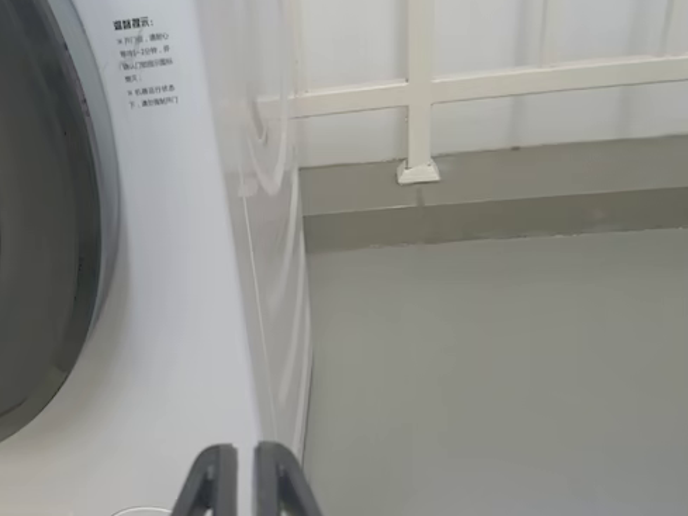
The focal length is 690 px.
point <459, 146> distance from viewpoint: 129.5 cm
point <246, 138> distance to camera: 44.6 cm
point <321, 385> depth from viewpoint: 84.8 cm
